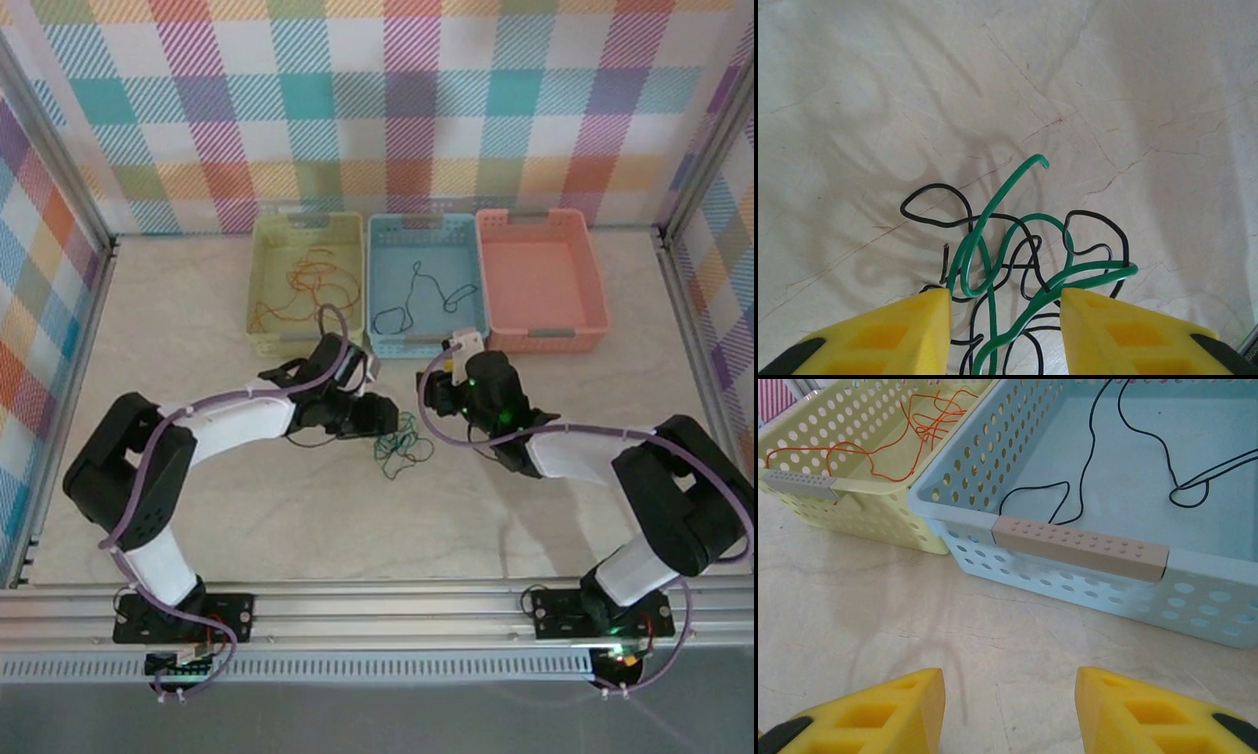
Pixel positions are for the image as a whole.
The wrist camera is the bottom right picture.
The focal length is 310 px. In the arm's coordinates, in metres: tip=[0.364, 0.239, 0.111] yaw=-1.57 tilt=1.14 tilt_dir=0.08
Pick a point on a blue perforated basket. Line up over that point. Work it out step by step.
Blue perforated basket: pixel (1070, 586)
Spot straight below the gripper: (1042, 739)
Error right in the picture ~ 0.026 m
Error up in the picture ~ 0.078 m
Picture right, in the arm's axes = (cos(yaw), sin(yaw)) = (cos(-1.57), sin(-1.57)) = (0.001, -1.000)
Picture up, in the arm's axes = (-sin(yaw), cos(yaw)) = (1.000, 0.001)
Move = error right * picture right + error up * picture up = 0.026 * (0.001, -1.000) + 0.078 * (1.000, 0.001) = (0.078, -0.026) m
Goal = tip + move = (0.364, 0.239) + (0.078, -0.026) = (0.442, 0.213) m
Length of the move = sqrt(0.078**2 + (-0.026)**2) = 0.082 m
Lined up to begin with (within 0.02 m)? 0.082 >= 0.02, so no
